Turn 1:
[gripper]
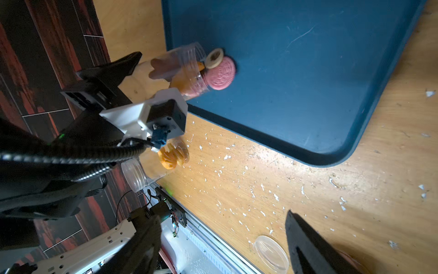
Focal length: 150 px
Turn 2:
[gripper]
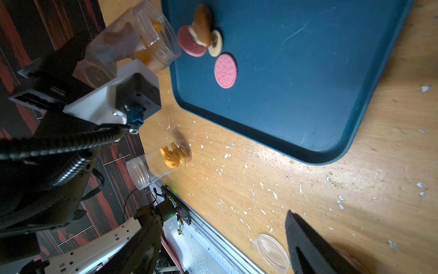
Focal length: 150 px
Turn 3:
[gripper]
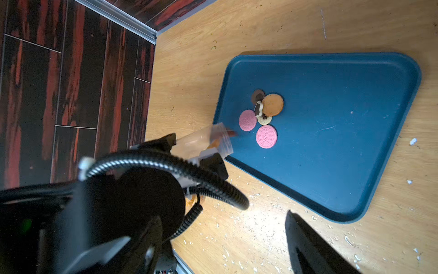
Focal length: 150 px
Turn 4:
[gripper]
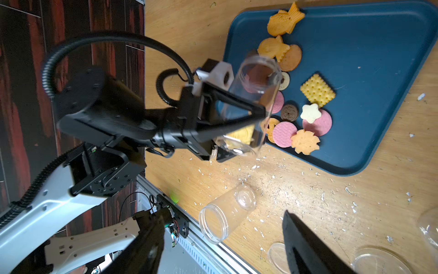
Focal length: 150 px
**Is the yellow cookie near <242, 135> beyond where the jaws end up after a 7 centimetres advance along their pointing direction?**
Yes

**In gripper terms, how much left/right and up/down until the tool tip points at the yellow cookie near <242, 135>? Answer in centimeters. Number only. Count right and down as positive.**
(2.3, -0.7)

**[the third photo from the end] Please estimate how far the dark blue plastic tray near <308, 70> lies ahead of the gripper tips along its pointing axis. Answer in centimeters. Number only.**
10.0

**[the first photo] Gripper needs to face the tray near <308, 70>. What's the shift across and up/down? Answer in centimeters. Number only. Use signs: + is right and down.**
(8.6, -7.3)

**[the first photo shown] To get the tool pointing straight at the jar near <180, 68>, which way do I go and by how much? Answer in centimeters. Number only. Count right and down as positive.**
(-5.2, -7.3)

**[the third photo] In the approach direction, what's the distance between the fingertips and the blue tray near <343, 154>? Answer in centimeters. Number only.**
12.7

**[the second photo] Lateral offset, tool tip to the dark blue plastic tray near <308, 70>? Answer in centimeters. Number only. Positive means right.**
8.4

